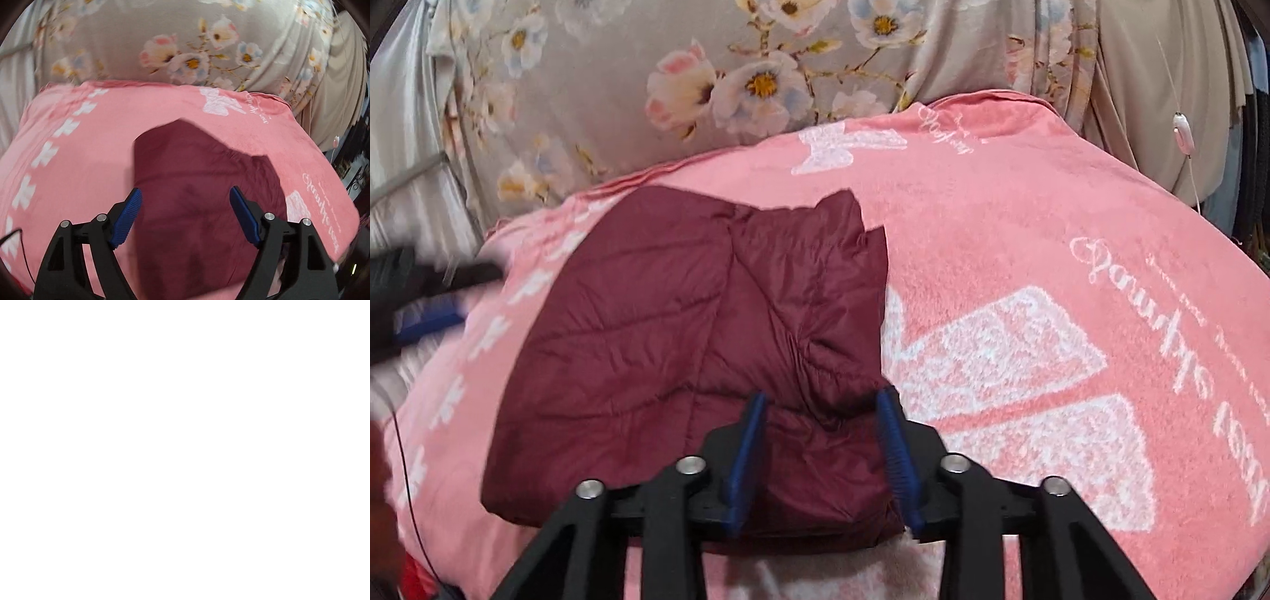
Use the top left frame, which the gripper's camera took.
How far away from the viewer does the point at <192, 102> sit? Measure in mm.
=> It's about 583 mm away.
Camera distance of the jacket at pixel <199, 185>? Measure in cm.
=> Looks like 18.6 cm.
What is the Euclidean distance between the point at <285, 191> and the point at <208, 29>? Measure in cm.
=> The distance is about 68.3 cm.
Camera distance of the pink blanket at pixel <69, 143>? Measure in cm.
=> 33.2 cm, roughly.
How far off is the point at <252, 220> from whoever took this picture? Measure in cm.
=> Somewhere near 6.8 cm.
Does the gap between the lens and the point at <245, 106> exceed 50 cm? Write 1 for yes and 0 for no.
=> 1
